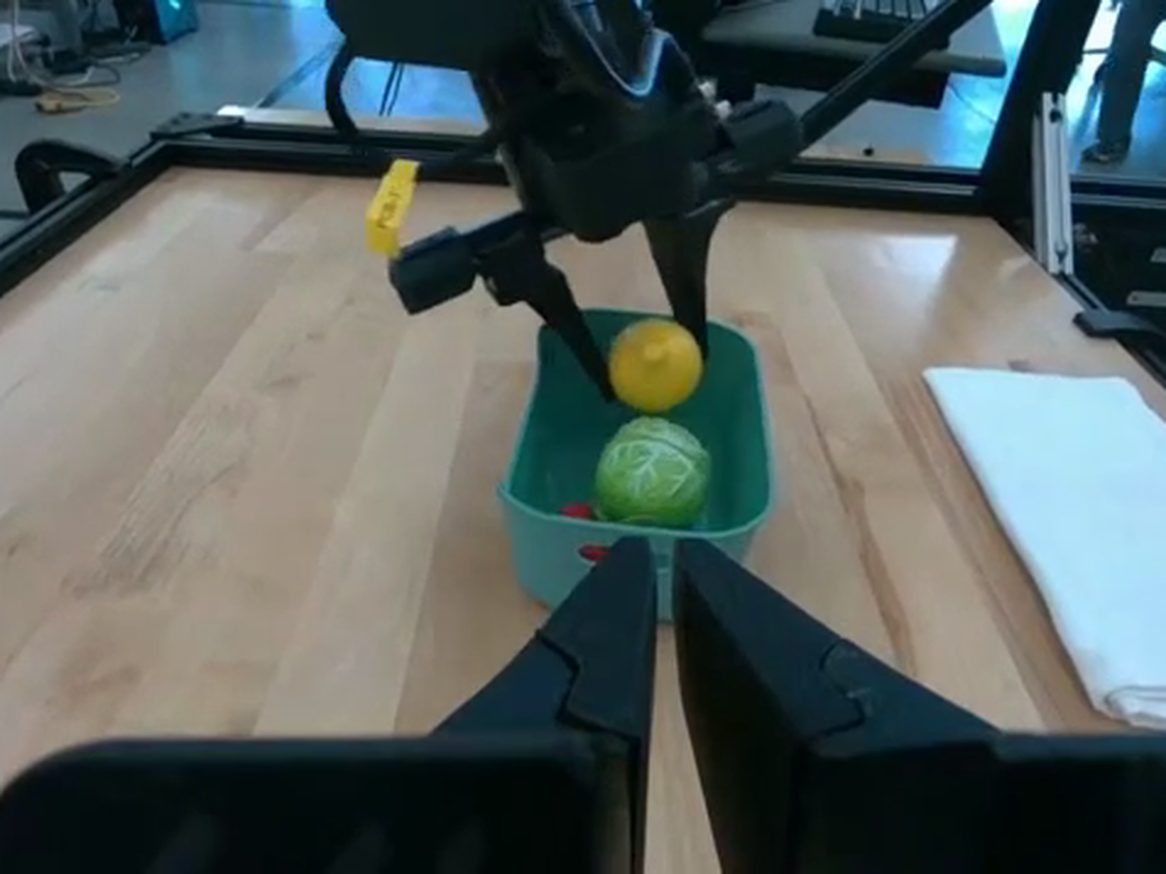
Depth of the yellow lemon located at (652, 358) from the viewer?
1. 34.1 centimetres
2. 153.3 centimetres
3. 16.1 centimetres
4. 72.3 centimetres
1. 34.1 centimetres
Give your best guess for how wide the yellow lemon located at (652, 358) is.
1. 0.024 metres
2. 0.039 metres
2. 0.039 metres
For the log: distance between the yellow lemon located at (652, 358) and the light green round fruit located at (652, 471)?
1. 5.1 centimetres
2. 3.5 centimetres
1. 5.1 centimetres
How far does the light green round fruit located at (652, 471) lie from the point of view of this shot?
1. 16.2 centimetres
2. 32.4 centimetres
2. 32.4 centimetres
